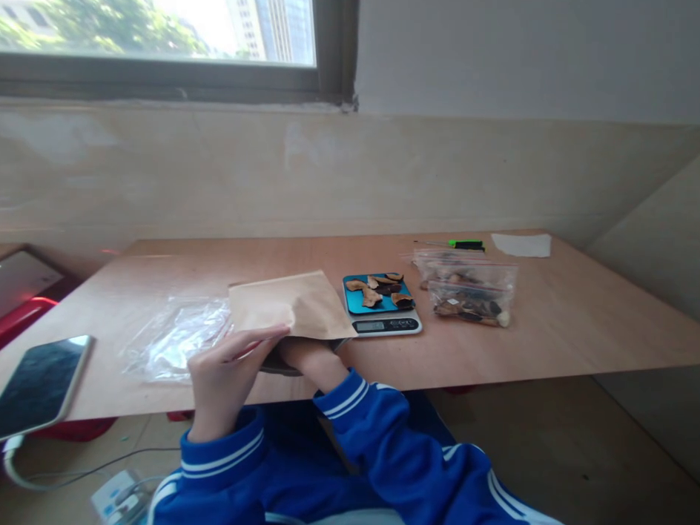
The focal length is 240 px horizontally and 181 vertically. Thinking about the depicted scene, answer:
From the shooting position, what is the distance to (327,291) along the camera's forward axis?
40.4cm

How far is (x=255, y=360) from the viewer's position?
246 millimetres

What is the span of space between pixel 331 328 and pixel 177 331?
0.291m

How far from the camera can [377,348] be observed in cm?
39.3

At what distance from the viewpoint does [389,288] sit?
460 millimetres

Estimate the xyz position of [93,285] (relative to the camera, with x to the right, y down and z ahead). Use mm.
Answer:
(-544, 65, 519)

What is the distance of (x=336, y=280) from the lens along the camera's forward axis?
538 millimetres

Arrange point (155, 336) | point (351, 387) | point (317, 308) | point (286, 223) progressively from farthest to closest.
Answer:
1. point (286, 223)
2. point (155, 336)
3. point (317, 308)
4. point (351, 387)

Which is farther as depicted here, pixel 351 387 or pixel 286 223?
pixel 286 223

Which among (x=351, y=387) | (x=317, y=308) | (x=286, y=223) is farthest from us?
(x=286, y=223)

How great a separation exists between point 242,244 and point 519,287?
70.2 centimetres

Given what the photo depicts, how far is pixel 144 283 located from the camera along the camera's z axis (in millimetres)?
525

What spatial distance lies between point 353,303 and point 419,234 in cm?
40.7

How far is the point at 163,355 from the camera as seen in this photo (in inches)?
14.78

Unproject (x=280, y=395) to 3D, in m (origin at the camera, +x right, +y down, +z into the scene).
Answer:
(-0.097, 0.251, 0.333)

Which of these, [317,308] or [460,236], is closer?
[317,308]

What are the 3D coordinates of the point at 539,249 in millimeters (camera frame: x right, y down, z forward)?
(528, -48, 643)

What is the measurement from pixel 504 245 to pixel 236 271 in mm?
727

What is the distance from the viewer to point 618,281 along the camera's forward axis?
546mm

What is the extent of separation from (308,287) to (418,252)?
0.982 ft

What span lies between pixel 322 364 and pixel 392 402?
9.5 centimetres

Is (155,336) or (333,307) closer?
(333,307)

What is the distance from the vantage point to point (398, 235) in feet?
2.331
